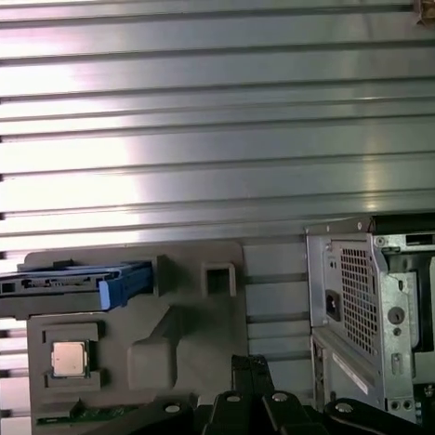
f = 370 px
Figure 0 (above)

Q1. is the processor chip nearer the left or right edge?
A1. Left.

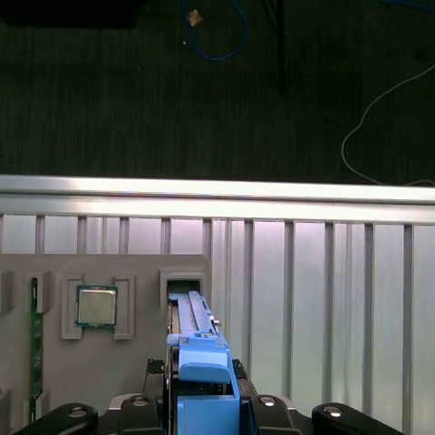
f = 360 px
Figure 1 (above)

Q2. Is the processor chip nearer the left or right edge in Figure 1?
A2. Left.

